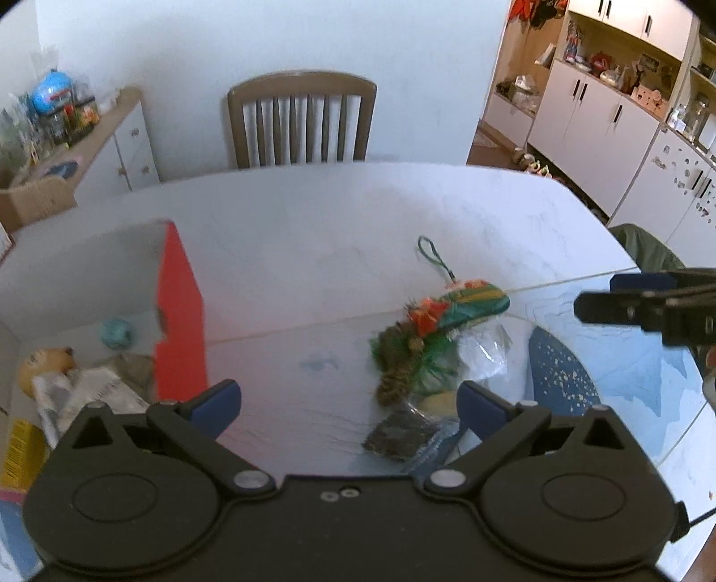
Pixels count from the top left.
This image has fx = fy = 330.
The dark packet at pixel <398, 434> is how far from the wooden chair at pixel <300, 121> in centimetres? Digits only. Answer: 103.0
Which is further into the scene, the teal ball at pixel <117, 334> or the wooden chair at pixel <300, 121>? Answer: wooden chair
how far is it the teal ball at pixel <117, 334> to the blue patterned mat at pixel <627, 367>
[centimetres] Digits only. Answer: 59.8
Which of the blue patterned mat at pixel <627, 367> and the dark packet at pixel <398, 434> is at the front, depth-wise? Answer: dark packet
